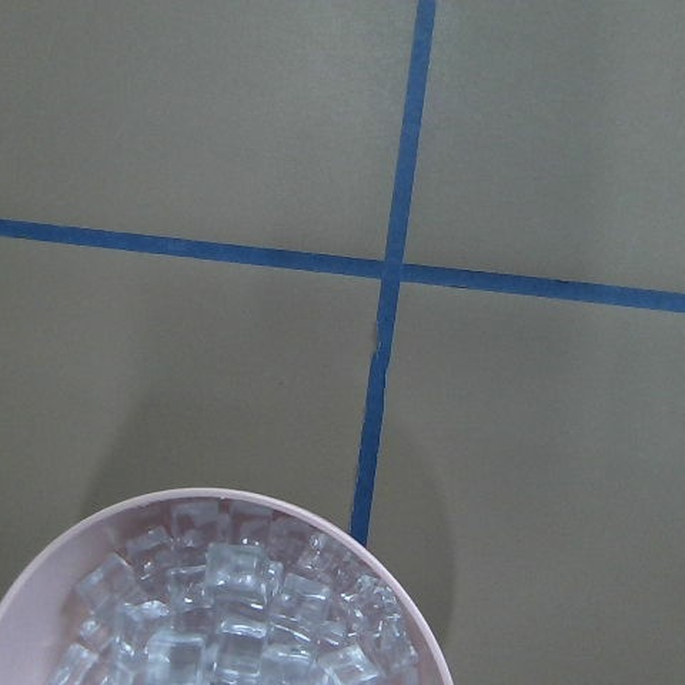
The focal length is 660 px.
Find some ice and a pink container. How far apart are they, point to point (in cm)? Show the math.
Ice: at (300, 607), depth ≈ 30.0 cm
Pink container: at (27, 635), depth ≈ 29.5 cm
Offset across the image ≈ 12.2 cm
Depth offset = 30.0 − 29.5 = 0.5 cm
Total distance = √(offset across the image² + depth offset²) = √(12.2² + 0.5²) = 12.2 cm
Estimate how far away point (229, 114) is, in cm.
37.4
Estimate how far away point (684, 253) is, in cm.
34.4
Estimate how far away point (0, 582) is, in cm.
37.4
